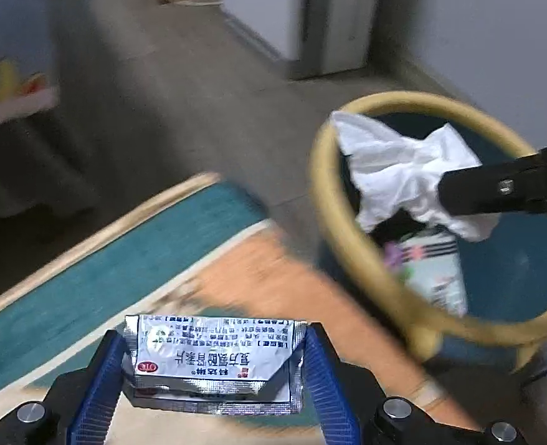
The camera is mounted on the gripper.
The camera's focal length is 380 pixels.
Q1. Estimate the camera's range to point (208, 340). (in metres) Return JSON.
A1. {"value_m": 0.112}

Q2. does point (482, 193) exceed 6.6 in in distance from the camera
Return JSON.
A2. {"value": false}

